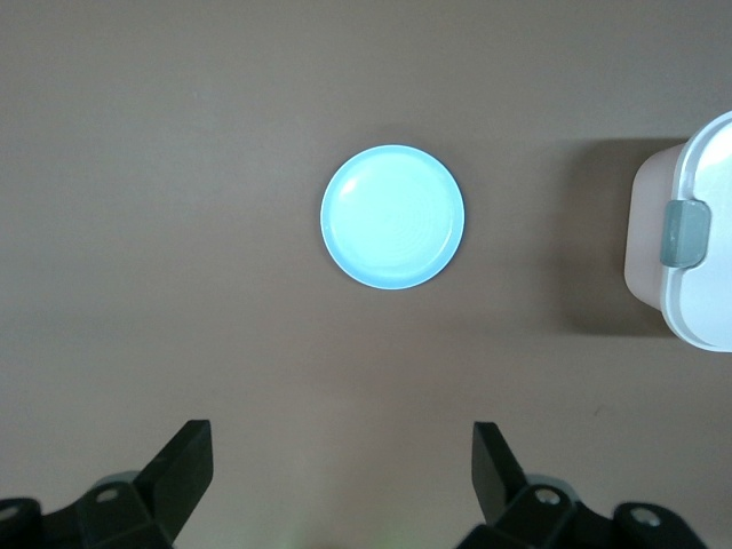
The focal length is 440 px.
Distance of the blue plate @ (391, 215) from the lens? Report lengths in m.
approx. 0.585 m

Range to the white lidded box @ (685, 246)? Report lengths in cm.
approx. 42.3 cm

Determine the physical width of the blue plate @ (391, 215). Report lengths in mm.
approx. 187 mm

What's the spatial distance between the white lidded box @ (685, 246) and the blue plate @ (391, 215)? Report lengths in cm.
approx. 32.4 cm

